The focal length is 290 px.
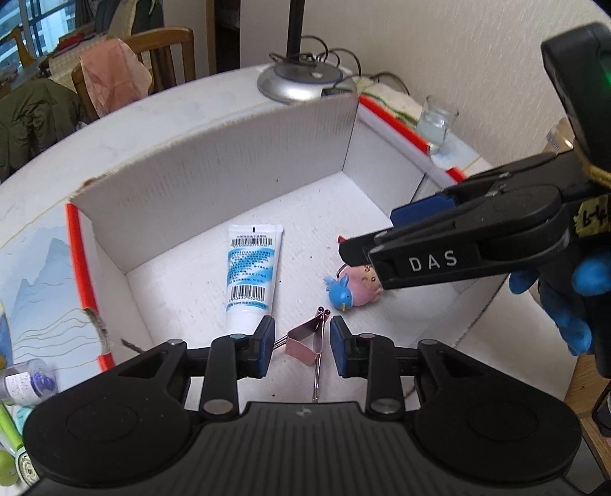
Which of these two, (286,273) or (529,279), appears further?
(286,273)

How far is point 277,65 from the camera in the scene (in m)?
0.453

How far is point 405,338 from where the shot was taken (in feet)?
0.784

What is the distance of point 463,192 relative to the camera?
17.1cm

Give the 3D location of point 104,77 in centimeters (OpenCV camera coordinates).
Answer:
(-67.1, -60.1, 65.1)

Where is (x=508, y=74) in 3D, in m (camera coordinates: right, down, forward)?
(0.373, -0.324, 0.335)

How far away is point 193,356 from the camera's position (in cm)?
8.9

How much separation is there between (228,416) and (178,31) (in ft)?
3.672

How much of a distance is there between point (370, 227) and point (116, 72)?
100.1 cm

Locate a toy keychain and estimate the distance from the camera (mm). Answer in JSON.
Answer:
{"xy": [354, 286], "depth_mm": 230}

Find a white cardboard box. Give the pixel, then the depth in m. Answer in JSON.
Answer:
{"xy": [214, 179], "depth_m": 0.238}

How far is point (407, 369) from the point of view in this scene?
92 millimetres

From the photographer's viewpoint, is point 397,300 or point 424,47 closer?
point 397,300

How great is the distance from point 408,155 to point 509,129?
0.366 m

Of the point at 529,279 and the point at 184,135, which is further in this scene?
the point at 184,135

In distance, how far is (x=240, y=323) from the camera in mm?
202

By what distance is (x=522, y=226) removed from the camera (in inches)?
2.91

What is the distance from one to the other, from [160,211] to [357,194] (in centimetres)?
21.7

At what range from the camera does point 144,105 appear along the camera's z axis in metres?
0.412

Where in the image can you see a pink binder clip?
(305, 337)
